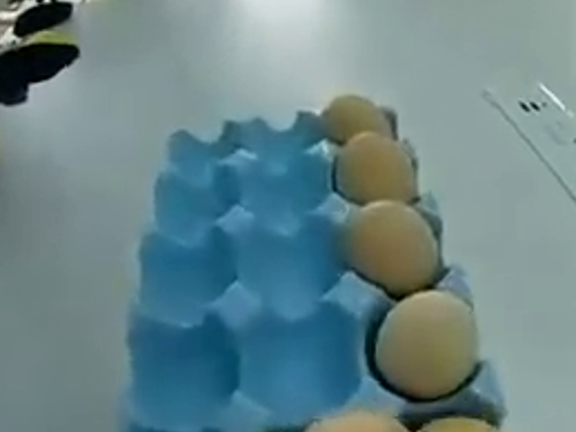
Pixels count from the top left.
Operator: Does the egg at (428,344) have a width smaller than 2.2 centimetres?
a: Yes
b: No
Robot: b: No
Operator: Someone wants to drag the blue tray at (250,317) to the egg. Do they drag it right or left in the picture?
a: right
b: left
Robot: a: right
